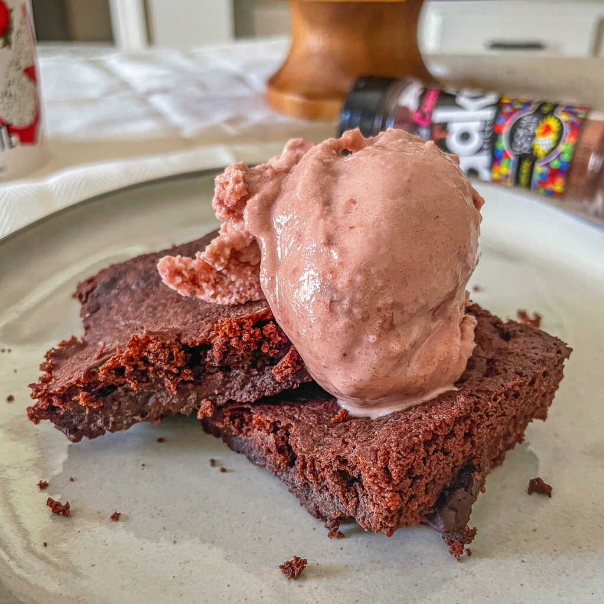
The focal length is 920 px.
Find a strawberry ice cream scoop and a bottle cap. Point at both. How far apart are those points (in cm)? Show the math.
Strawberry ice cream scoop: at (352, 262), depth ≈ 24.5 cm
Bottle cap: at (365, 105), depth ≈ 40.9 cm
Offset across the image ≈ 7.8 cm
Depth offset = 40.9 - 24.5 = 16.4 cm
Total distance = sqrt(offset across the image^2 + depth offset^2) = sqrt(7.8^2 + 16.4^2) = 18.2 cm
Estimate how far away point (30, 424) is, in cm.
27.5
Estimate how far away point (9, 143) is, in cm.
37.8
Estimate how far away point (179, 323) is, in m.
0.270
